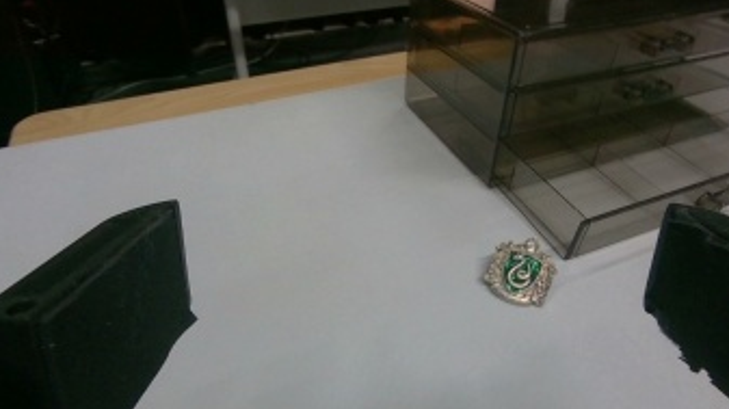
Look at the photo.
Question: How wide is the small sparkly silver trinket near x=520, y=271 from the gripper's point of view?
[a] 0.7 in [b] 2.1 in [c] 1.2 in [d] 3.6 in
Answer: [c] 1.2 in

